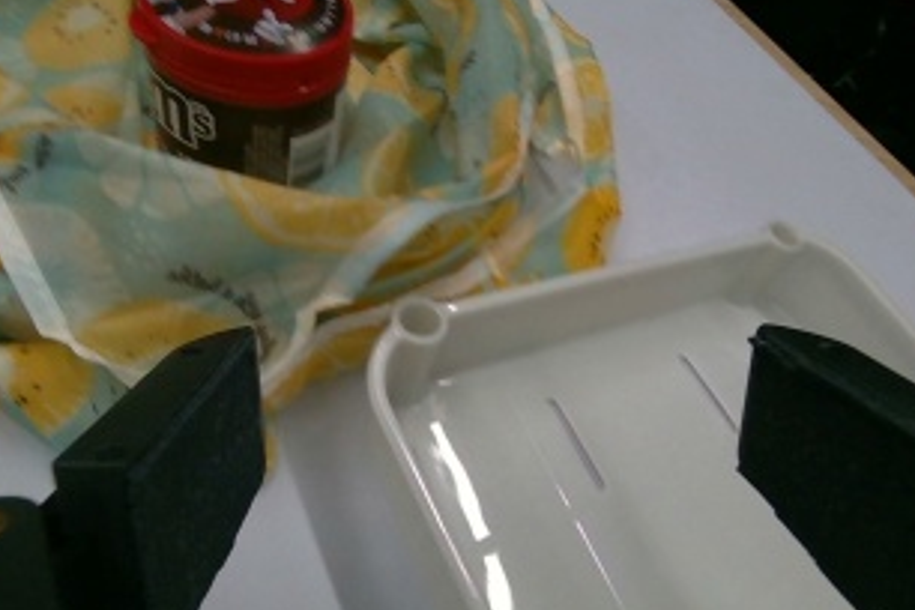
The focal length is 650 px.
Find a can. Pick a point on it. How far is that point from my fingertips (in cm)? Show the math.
Where the fingertips would meet: pixel (495, 354), depth ≈ 11.2 cm
Can: pixel (240, 22), depth ≈ 18.8 cm
Forward = object depth - fingertip depth = 18.8 - 11.2 = 7.6 cm
Right of the fingertips ≈ -6.8 cm
Down from the fingertips ≈ -9.2 cm
Total distance = √(forward² + right² + down²) = √(7.6² + (-6.8)² + (-9.2)²) = 13.7 cm
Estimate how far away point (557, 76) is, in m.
0.277
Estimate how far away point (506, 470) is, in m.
0.209
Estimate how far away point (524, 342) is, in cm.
23.2
